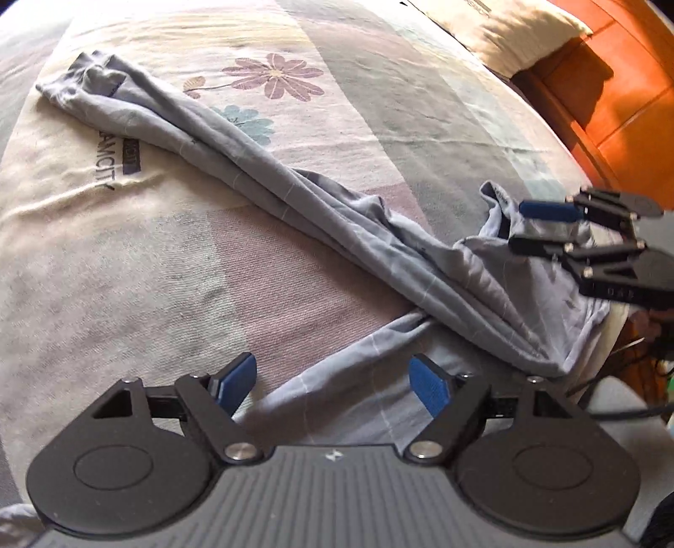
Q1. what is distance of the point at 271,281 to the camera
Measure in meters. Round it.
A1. ~0.19 m.

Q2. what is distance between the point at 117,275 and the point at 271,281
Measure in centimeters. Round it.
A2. ~10 cm.

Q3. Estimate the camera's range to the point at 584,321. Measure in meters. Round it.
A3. ~0.29 m.

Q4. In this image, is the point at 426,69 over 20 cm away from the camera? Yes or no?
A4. Yes.

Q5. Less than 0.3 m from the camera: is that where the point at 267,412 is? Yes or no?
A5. Yes.

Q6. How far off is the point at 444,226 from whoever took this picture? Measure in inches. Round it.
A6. ~10 in.

